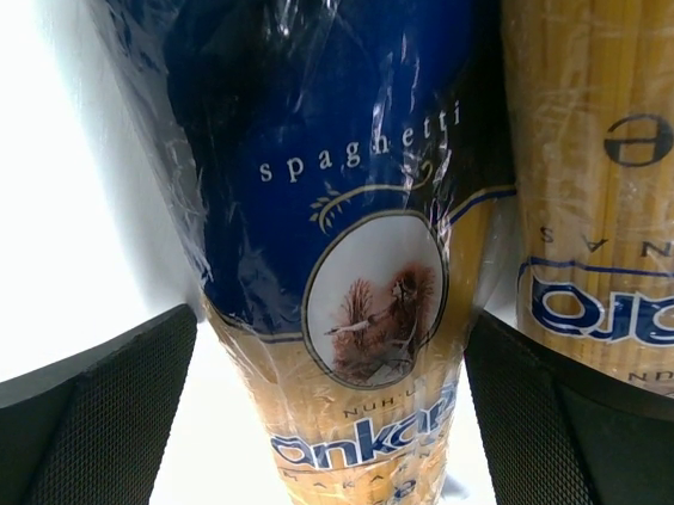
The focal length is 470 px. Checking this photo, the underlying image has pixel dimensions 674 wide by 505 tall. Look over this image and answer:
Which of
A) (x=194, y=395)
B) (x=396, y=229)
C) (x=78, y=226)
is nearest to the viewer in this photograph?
(x=396, y=229)

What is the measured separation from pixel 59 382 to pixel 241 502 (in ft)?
0.620

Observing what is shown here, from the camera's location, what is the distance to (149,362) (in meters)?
0.115

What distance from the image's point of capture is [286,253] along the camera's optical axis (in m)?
0.092

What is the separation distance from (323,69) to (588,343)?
0.081m

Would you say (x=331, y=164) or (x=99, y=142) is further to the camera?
(x=99, y=142)

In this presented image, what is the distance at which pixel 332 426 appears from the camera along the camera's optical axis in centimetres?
12.3

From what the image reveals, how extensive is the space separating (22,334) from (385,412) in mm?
124

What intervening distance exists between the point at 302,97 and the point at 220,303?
0.160 ft

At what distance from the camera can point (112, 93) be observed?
10.5 centimetres

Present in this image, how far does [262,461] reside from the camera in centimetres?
21.3

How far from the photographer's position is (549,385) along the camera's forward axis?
0.274 ft

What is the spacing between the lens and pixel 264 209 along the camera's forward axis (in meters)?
0.088

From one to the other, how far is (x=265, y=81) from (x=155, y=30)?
19 mm

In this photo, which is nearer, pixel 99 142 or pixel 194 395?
pixel 99 142

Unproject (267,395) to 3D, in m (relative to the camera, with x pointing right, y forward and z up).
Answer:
(-0.018, 0.118, -0.036)

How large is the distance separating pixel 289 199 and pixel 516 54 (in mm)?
47

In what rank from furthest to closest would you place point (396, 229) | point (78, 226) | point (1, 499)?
point (78, 226), point (396, 229), point (1, 499)

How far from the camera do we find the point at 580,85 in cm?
7.5

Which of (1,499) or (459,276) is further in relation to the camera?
(459,276)

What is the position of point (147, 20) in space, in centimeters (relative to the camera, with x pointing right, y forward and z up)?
(-3.0, 7.5, 3.7)

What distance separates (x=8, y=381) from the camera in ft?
0.266

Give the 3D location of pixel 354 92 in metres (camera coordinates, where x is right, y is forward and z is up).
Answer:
(0.003, 0.078, 0.026)
